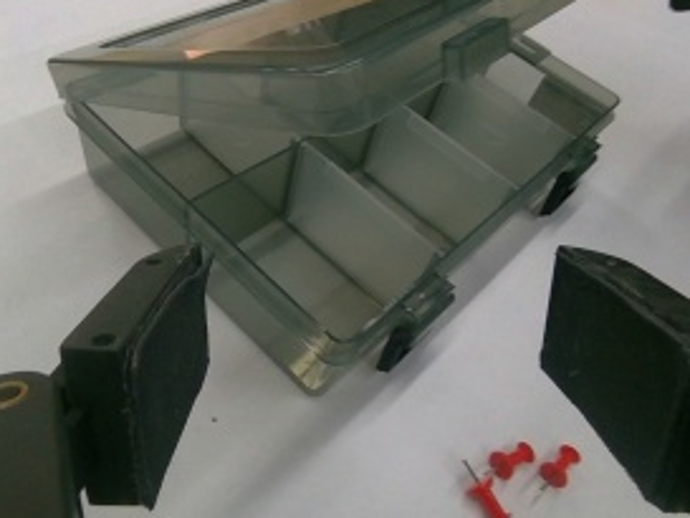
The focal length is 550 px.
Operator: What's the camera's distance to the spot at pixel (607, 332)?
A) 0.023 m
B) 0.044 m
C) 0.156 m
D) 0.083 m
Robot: D
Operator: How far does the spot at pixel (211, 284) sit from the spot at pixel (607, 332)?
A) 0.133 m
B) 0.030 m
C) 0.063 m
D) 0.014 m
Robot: A
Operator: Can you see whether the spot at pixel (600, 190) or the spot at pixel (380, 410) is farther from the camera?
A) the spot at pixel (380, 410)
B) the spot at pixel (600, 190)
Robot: B
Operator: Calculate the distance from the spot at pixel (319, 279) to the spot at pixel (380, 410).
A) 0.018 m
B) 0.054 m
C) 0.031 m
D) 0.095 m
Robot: B
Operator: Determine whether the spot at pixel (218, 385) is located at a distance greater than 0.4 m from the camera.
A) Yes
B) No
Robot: B
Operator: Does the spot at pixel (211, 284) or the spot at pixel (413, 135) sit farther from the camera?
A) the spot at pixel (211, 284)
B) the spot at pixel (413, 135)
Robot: B
